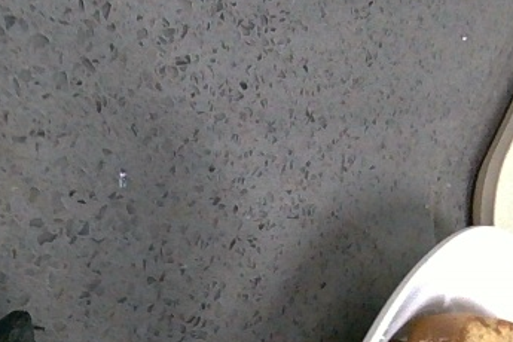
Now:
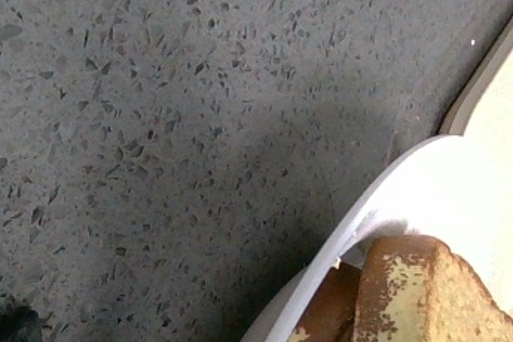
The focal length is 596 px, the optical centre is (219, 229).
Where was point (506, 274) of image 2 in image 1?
out of view
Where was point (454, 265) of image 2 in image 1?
[489, 333]
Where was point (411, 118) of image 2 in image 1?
[441, 188]
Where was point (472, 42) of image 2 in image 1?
[493, 95]
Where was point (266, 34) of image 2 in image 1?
[283, 194]
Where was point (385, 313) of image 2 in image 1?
out of view
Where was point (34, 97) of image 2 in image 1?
[117, 318]
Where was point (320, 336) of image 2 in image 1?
out of view
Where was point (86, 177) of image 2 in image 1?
out of view
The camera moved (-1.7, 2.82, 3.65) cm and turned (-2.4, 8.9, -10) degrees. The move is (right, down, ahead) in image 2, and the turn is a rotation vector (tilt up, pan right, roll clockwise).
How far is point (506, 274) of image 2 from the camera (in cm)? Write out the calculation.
Same point in image 1: out of view, so can't triangulate
Depth ≈ 51.9 cm
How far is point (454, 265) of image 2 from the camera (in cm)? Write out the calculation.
Same point in image 1: (489, 333)
Lens distortion: small
Corrected for the turn = (489, 333) rotated by (2.4, -8.9, 10) degrees = (365, 337)
Disparity in x = 365 - 454 = -89 px
Pixels from centre = 365 - 219 = 146 px
Depth = (focal length · move right - pixels from centre · move ahead) / disparity = (596 · (-1.7) - 146 · 3.65) / (-89) = (-1013.2 - 532.9) / (-89) = -1546.1 / (-89) = 17.4 cm
